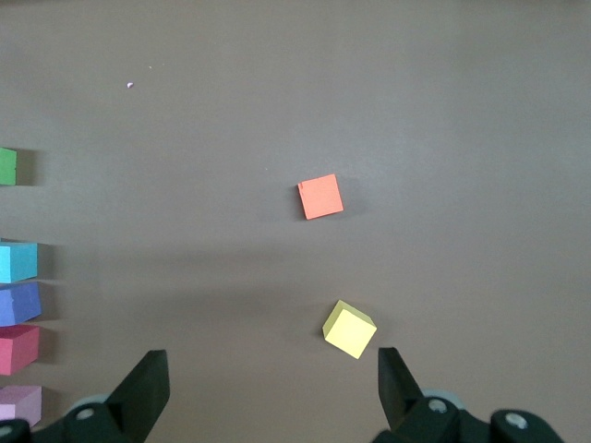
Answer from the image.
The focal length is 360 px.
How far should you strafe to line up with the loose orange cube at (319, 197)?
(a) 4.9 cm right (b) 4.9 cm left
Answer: (a) 4.9 cm right
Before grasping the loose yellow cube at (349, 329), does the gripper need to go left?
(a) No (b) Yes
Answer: (a) No
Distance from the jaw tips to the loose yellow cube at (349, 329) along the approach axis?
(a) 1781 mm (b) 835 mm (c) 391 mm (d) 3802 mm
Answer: (c) 391 mm
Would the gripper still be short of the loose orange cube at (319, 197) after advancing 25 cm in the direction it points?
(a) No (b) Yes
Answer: (b) Yes
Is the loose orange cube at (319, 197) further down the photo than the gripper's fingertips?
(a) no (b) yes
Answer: (a) no
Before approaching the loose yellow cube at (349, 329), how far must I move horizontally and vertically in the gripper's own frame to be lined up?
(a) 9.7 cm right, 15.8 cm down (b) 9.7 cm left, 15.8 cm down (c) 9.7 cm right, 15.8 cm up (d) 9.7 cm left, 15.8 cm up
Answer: (a) 9.7 cm right, 15.8 cm down
